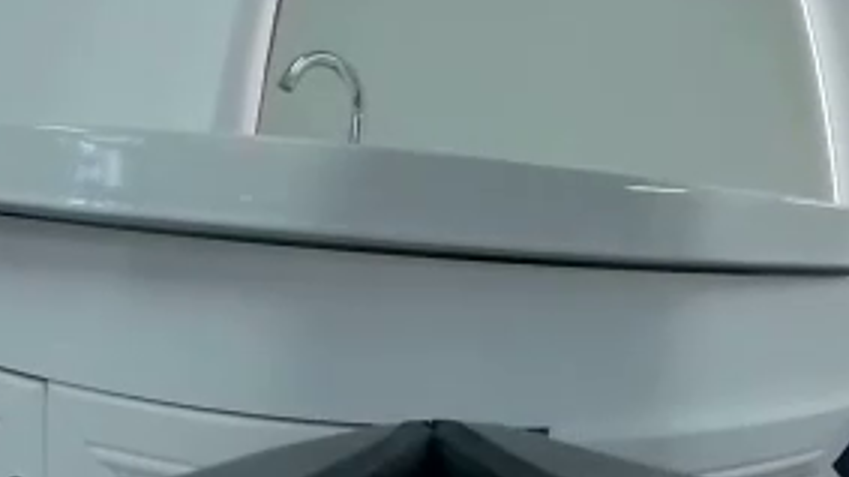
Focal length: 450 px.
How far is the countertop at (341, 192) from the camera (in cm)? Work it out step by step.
Actual size ≈ 5.2 cm
Edge pixels: (337, 250), (346, 145)
Size in pixels = √((346 - 337)² + (250 - 145)²) = 105 px
Distance = focal length · actual size / size in pixels = 450 · 5.2 / 105 = 22.3 cm
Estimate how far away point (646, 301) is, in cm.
24.7
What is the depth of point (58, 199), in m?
0.20
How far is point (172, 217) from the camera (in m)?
0.21
